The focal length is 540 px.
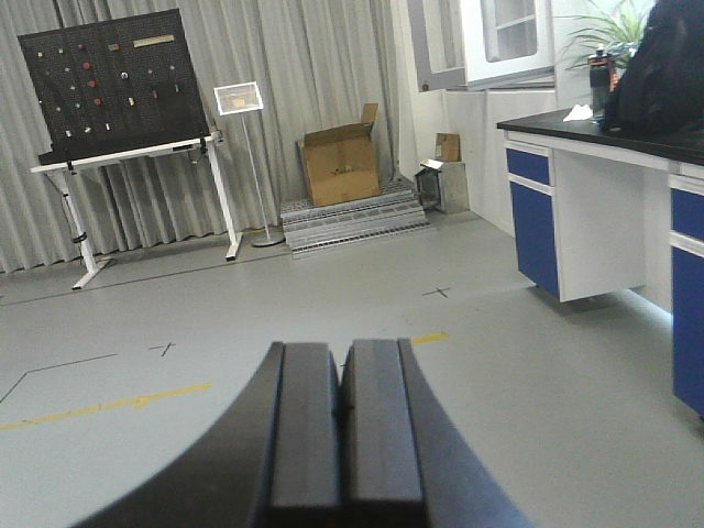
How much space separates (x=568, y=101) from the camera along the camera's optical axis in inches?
92.92

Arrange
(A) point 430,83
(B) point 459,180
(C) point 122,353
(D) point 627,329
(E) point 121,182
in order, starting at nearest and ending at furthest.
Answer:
(D) point 627,329, (C) point 122,353, (A) point 430,83, (B) point 459,180, (E) point 121,182

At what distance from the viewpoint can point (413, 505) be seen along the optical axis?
0.07 meters

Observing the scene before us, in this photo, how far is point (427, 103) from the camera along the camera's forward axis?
427.5 centimetres

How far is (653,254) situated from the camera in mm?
2024

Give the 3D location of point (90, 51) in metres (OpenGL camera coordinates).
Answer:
(-1.542, 1.163, -3.377)

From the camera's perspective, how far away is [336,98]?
170.80 inches

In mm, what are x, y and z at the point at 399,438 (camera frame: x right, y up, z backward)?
(9, -31, -85)

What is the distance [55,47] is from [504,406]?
3.27 meters

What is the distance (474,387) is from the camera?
181.3cm

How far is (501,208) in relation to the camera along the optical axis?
3.35 metres

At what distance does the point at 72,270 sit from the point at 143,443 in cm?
279.8

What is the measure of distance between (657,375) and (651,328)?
1.035 ft

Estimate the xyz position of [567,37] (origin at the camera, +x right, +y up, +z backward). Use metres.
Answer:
(0.943, 0.839, -2.280)

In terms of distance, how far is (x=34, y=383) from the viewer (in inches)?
94.22

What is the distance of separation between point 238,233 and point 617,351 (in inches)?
119.25

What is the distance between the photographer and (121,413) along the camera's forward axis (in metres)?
2.03

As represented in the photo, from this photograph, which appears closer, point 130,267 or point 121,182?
point 130,267

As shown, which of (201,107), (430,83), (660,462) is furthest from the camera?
(201,107)

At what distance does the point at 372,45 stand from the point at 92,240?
2.68 metres

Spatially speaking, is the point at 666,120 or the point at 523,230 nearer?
the point at 666,120

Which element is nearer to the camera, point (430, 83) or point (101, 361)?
point (101, 361)

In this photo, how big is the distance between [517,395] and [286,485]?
71.26 inches
